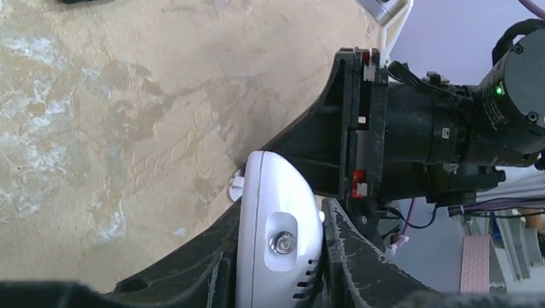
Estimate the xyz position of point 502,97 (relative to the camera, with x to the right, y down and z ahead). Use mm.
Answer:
(118, -29, 200)

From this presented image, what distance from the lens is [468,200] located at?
1.429ft

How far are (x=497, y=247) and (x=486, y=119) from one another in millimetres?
1241

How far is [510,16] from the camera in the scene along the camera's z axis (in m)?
0.609

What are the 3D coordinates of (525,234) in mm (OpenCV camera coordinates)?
(806, 257, 1251)

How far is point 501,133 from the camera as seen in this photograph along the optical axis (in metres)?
0.220

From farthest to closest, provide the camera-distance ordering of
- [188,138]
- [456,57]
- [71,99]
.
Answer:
[456,57], [188,138], [71,99]

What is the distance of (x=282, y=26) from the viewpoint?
1.365 feet

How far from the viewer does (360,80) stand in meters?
0.253

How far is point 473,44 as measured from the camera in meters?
0.657

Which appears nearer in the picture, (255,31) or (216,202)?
(216,202)

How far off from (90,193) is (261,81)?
0.186 m

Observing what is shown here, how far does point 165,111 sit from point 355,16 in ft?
1.297

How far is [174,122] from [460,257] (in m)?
0.742

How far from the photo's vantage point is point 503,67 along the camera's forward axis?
7.81 inches

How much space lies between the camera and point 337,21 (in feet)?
1.733

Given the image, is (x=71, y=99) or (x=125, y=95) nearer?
(x=71, y=99)

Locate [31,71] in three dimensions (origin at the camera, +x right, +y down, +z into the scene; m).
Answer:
(-0.120, -0.042, 0.217)

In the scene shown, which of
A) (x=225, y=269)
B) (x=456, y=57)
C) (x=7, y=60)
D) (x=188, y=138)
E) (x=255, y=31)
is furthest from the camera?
(x=456, y=57)

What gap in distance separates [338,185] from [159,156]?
4.61 inches

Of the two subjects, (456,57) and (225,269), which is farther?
(456,57)

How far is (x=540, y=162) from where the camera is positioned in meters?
0.277

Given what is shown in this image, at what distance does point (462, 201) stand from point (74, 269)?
37.8 centimetres
